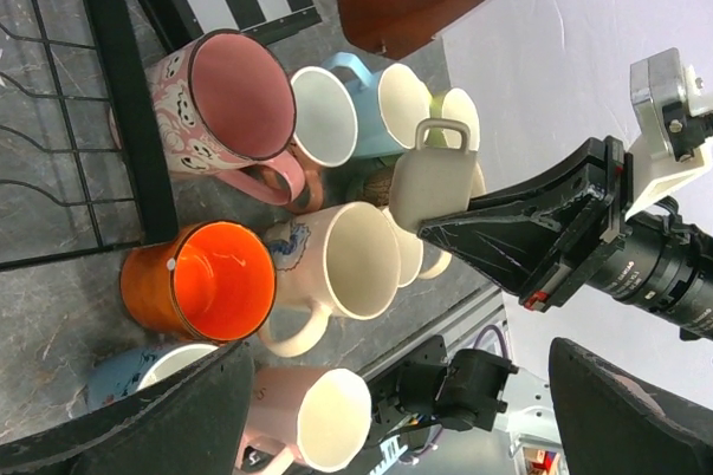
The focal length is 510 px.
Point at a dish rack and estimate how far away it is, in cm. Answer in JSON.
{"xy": [26, 194], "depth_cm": 33.3}
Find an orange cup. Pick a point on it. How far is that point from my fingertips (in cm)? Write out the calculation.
Where the fingertips would meet: pixel (398, 349), depth ≈ 14.9 cm
Orange cup: pixel (196, 282), depth ≈ 42.1 cm
Ahead = object depth - fingertip depth = 42.1 - 14.9 = 27.2 cm
Right of the fingertips ≈ -17.0 cm
Down from the fingertips ≈ -2.0 cm
Total distance = sqrt(ahead^2 + right^2 + down^2) = sqrt(27.2^2 + (-17.0)^2 + (-2.0)^2) = 32.1 cm
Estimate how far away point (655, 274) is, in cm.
29.7
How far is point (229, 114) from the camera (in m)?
0.36
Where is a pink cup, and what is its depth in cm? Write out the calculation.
Pixel: (221, 91)
Edge pixels: (163, 137), (294, 107)
Size in the image = sqrt((294 - 163)^2 + (137 - 107)^2) = 134 px
Physical size ≈ 9.3 cm
Depth = focal length * physical size / size in the image = 510 * 9.3 / 134 = 35.4 cm
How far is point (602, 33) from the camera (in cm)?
67.6
